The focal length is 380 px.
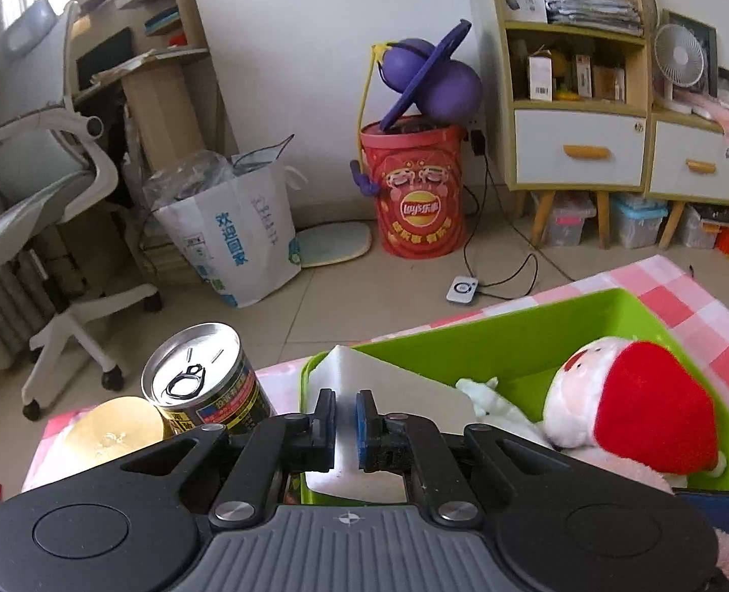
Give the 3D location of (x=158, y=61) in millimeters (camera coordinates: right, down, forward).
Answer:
(-545, -644, 767)

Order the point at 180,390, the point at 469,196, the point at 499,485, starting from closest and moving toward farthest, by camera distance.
the point at 499,485 → the point at 180,390 → the point at 469,196

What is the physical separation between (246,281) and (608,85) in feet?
3.64

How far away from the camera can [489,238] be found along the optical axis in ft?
3.34

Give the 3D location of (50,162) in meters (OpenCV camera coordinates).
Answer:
(-0.792, -0.355, 0.672)

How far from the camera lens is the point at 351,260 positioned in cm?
107.5

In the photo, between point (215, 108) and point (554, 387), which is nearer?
point (554, 387)

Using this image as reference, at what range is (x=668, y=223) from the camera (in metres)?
0.84

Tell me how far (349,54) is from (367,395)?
3.519 ft

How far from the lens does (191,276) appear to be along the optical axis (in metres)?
1.08

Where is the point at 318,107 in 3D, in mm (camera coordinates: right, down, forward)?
(-133, -566, 1029)

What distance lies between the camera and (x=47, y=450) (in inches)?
10.56

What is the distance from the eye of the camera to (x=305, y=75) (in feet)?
3.19

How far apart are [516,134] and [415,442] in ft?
2.78

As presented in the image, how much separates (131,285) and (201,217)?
0.56 meters

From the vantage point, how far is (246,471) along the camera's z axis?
7.0 cm

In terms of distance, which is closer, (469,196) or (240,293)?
(240,293)

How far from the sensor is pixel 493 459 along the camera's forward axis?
0.241 feet

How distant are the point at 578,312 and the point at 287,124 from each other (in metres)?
1.06

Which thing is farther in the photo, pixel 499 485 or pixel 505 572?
pixel 499 485

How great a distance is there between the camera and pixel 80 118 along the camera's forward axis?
2.102ft

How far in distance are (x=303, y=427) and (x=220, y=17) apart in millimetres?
1242

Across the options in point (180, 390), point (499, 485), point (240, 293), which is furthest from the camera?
point (240, 293)
